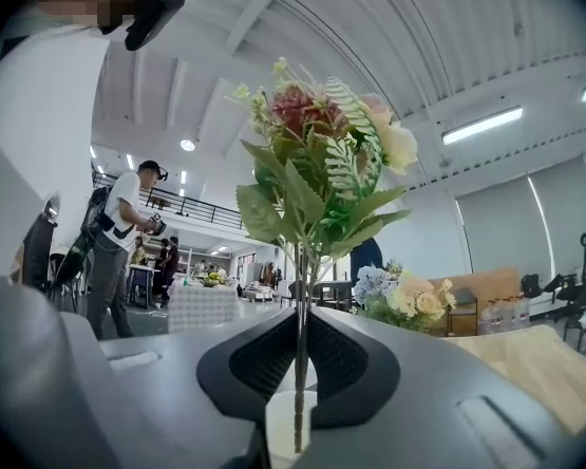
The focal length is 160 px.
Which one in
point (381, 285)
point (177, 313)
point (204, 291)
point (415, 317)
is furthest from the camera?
point (204, 291)

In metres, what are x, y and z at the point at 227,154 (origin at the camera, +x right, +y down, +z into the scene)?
(-2.985, -3.556, 6.532)

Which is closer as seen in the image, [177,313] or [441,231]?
[177,313]

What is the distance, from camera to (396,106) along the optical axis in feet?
4.338

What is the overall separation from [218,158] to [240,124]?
8.129ft

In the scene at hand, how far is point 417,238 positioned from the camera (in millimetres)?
2785

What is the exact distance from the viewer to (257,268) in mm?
7049

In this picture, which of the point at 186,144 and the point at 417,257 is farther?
the point at 186,144

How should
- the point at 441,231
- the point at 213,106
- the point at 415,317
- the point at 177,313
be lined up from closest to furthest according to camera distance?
the point at 415,317
the point at 177,313
the point at 441,231
the point at 213,106

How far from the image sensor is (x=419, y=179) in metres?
2.519

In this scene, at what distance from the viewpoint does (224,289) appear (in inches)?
63.72

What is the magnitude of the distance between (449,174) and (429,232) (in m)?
1.274

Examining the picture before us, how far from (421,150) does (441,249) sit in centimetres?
192.7

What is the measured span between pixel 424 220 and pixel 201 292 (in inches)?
156.65

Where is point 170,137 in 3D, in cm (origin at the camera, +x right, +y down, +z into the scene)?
(-543.3, -415.1, 544.9)

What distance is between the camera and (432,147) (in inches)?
68.88

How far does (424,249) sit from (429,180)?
4.733ft

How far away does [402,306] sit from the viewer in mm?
251

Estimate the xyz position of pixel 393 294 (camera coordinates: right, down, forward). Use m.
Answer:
(0.204, 0.125, 0.282)

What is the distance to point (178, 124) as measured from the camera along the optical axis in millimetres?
5036

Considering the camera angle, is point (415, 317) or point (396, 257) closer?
point (415, 317)

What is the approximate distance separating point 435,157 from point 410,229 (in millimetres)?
1570

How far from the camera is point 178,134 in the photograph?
5.494 meters
